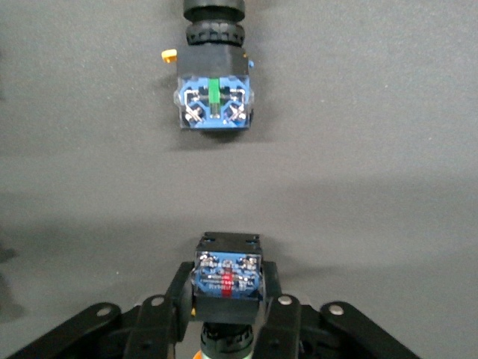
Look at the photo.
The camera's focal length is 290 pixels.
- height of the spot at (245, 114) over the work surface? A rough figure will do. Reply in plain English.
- The spot at (245, 114) is 1 inch above the work surface.
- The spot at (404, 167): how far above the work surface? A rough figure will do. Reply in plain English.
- Measured up from the work surface, the spot at (404, 167) is at 0 inches.
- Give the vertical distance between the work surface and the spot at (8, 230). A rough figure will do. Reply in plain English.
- Measured up from the work surface, the spot at (8, 230) is at 0 inches.
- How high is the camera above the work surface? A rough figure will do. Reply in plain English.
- The lens's height over the work surface is 6 inches.
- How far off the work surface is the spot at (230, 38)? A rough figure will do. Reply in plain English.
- Measured up from the work surface, the spot at (230, 38) is at 1 inch.
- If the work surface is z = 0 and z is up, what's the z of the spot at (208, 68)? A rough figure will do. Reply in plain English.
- The spot at (208, 68) is 1 inch above the work surface.
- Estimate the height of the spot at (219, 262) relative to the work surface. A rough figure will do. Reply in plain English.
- The spot at (219, 262) is 1 inch above the work surface.
